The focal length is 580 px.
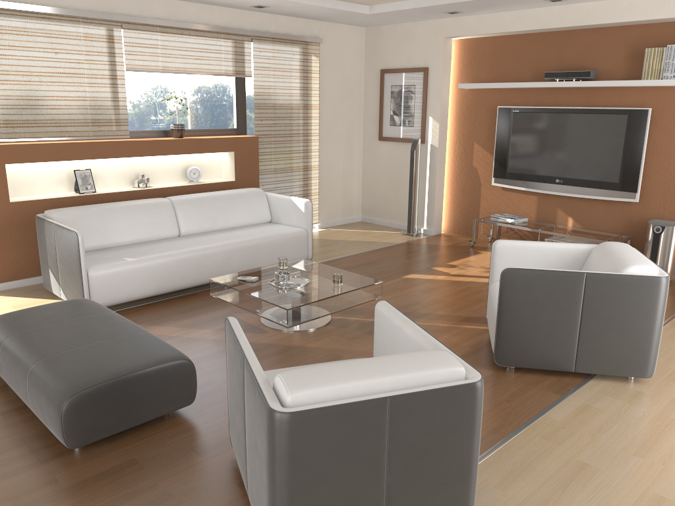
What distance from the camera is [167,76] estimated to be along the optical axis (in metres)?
5.98

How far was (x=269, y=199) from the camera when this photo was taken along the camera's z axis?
6005mm

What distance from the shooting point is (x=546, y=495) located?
2.41 metres

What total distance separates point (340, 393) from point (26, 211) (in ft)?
13.7

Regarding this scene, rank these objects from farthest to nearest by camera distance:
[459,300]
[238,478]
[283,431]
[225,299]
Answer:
[459,300], [225,299], [238,478], [283,431]

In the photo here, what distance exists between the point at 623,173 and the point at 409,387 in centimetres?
467

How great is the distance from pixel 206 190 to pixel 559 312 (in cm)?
399

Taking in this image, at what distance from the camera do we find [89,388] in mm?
2589

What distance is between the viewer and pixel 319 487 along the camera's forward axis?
1.83m

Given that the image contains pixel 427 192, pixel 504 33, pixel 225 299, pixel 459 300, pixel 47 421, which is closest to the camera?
pixel 47 421

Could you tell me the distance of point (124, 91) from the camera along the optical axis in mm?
5440

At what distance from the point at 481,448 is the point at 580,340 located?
1.04 meters

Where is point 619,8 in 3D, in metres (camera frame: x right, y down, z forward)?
(2.56, -2.21, 5.30)

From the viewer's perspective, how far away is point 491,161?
22.2 feet

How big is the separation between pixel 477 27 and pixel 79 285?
15.8 ft

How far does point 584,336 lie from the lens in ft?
11.0

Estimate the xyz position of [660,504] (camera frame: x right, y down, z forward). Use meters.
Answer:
(1.30, 1.02, 2.36)

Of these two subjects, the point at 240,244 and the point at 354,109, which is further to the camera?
the point at 354,109

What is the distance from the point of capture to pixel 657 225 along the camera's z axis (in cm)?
529

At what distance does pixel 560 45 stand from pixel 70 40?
4685mm

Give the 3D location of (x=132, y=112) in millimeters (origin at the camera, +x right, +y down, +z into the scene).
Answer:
(-2032, -1397, 5803)

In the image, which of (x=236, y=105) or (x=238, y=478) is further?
(x=236, y=105)

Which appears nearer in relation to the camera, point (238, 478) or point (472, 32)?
point (238, 478)
